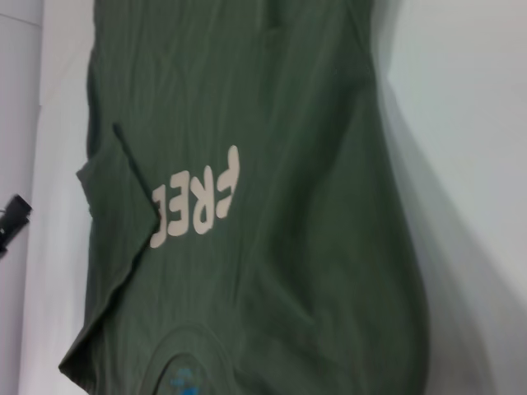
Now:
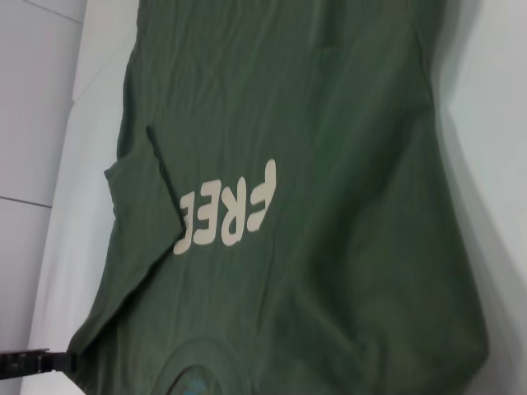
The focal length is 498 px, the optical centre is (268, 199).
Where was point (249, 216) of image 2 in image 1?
[218, 203]
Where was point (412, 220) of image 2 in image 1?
[362, 191]
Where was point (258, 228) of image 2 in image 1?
[226, 214]
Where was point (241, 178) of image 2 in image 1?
[207, 166]
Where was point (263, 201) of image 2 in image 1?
[228, 187]
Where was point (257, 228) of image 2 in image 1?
[225, 214]
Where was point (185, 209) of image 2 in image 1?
[158, 202]
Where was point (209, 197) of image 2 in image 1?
[179, 188]
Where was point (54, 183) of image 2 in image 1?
[32, 190]
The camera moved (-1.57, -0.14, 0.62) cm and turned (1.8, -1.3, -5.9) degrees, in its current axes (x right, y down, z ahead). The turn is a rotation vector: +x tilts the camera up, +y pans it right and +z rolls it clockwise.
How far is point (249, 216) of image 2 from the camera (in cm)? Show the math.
Same point in image 1: (218, 203)
Lens distortion: small
With the camera's turn undone = (218, 203) rotated by (-1.8, 1.3, 5.9) degrees = (228, 214)
Parallax in x = 228 - 249 = -21 px
Pixels from centre = 228 - 268 = -40 px
Depth = (focal length · move right - pixels from centre · move ahead) / parallax = (498 · (-1.57) - (-40) · 0.62) / (-21) = (-781.86 - (-24.8)) / (-21) = -757.06 / (-21) = 36.1 cm
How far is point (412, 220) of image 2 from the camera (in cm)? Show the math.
Same point in image 1: (362, 191)
Lens distortion: small
With the camera's turn undone = (362, 191) rotated by (-1.8, 1.3, 5.9) degrees = (373, 217)
Parallax in x = 373 - 412 = -39 px
Pixels from centre = 373 - 268 = 105 px
Depth = (focal length · move right - pixels from centre · move ahead) / parallax = (498 · (-1.57) - 105 · 0.62) / (-39) = (-781.86 - 65.1) / (-39) = -846.96 / (-39) = 21.7 cm
